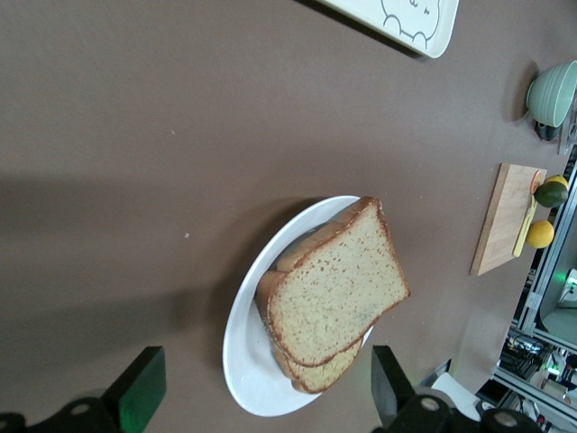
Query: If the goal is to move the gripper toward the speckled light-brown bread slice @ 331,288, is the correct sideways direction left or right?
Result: Right
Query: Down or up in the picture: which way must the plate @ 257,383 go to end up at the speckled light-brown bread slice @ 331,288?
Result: Up
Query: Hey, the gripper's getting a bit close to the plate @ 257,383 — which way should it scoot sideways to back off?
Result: Right
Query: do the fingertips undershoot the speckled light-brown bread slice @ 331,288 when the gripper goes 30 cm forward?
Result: Nope
